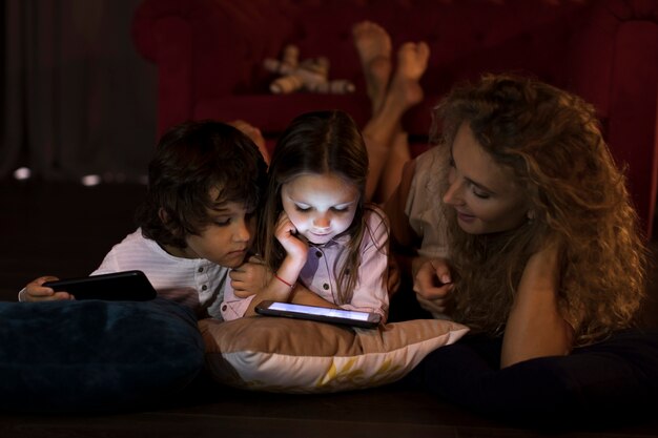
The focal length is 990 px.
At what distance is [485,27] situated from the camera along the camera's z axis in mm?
3568

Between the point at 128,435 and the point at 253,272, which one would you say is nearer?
the point at 128,435

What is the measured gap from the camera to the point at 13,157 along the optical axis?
4.55 m

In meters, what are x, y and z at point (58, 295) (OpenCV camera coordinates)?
(-0.49, 0.14, 1.77)

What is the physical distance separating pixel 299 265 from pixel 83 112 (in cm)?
304

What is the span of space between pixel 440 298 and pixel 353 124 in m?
0.38

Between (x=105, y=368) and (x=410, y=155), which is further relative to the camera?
(x=410, y=155)

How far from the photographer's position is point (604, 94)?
9.92ft

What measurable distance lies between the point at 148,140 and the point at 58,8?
721 millimetres

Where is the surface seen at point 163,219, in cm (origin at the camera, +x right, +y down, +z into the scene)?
(-32, 0, 190)

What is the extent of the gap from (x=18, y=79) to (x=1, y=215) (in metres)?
1.26

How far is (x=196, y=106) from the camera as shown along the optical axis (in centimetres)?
320

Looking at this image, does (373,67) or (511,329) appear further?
(373,67)

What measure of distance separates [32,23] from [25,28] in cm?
4

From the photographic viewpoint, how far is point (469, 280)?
1.92 m

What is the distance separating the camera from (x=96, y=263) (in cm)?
275

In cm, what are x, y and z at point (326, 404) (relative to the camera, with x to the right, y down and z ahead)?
(0, 31, 166)

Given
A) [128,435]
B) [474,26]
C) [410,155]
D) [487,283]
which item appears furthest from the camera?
[474,26]

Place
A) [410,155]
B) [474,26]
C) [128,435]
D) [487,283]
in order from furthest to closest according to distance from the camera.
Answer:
[474,26], [410,155], [487,283], [128,435]

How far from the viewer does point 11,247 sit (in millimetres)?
2924

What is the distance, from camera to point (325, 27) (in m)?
3.67

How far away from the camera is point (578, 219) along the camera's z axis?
5.59ft

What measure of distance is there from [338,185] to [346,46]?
195 cm
